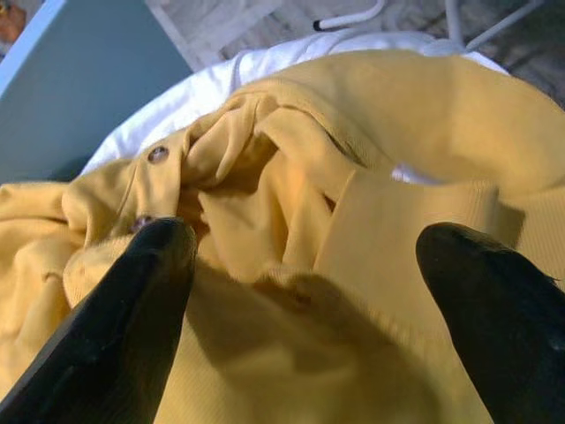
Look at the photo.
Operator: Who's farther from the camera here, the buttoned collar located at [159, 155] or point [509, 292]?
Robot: the buttoned collar located at [159, 155]
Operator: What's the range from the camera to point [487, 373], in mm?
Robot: about 74mm
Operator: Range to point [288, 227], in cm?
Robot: about 14.6cm
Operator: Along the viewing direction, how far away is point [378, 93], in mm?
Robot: about 160mm
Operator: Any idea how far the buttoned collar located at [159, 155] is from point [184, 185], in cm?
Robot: about 2.2cm
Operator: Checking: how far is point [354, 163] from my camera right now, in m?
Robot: about 0.138m
